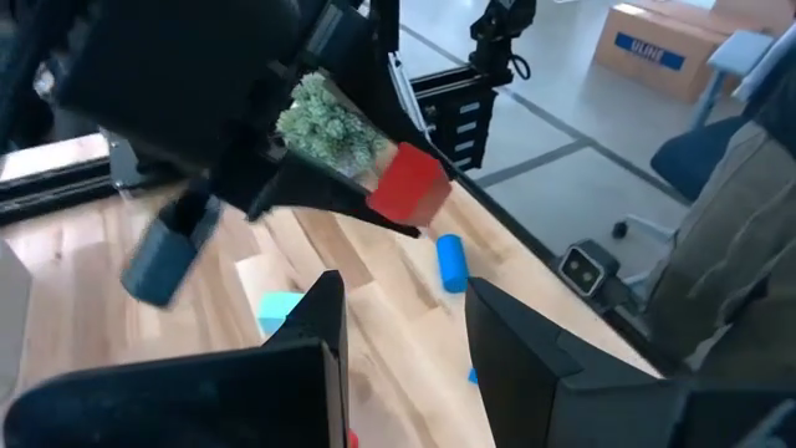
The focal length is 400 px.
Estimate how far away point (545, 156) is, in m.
2.167
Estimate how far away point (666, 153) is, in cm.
120.6
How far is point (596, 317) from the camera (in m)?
0.425
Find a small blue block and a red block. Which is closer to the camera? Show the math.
Small blue block: pixel (277, 303), depth: about 39.7 cm
Red block: pixel (407, 198), depth: about 13.8 cm
Compare the depths: 13.8 < 39.7
Closer to the camera: red block
